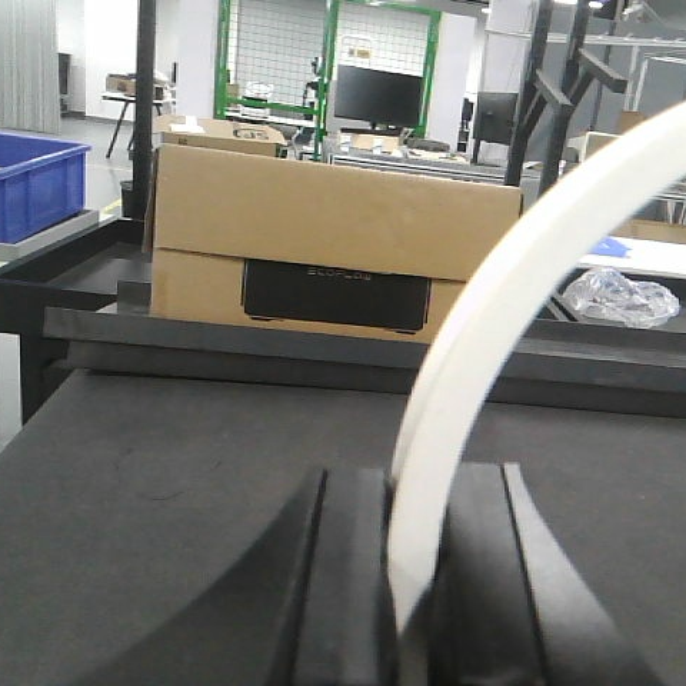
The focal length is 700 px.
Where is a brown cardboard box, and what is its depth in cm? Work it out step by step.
Location: (317, 236)
Endpoints: (324, 331), (342, 166)
Size in pixels = sqrt((342 - 324)^2 + (331 - 166)^2) = 166 px
Real size: about 22.2 cm
Distance = focal length * real size / size in pixels = 700 * 22.2 / 166 = 93.6 cm
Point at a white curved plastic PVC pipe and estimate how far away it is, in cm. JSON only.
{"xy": [509, 279], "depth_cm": 9.3}
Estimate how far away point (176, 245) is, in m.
0.89
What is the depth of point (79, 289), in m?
1.35
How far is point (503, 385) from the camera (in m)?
0.95
